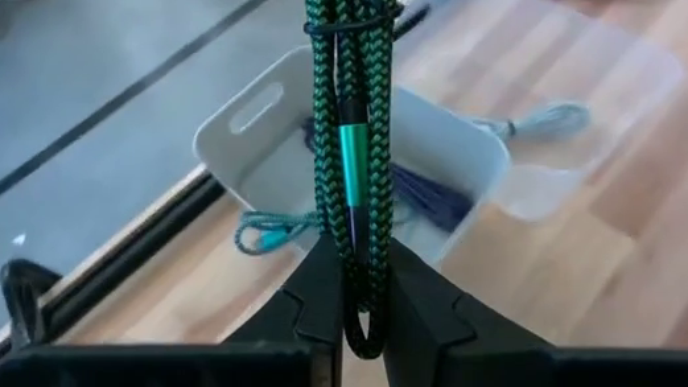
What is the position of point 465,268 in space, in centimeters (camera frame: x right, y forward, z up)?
(9.2, 33.3, -5.7)

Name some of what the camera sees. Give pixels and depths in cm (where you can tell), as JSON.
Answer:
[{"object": "teal cable", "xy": [268, 227]}, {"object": "white bin", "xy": [287, 145], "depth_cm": 39.7}]

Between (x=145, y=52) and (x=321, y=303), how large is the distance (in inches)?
81.81

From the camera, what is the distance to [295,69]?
1.156 feet

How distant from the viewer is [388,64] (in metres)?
0.09

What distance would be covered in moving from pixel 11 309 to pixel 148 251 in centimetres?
10.4

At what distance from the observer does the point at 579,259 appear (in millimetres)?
329

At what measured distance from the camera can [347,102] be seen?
3.54 inches

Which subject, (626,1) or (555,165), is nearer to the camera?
(555,165)

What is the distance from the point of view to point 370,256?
0.296ft

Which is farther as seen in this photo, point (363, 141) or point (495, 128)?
point (495, 128)

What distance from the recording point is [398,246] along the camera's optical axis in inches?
3.88

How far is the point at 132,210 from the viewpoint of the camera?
4.615 feet

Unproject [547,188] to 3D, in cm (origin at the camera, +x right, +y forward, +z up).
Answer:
(16.7, 36.3, 0.4)

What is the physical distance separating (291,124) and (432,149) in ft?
0.43

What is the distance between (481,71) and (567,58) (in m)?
0.09

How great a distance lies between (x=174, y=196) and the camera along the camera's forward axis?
1.232ft

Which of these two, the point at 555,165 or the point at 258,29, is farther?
the point at 258,29
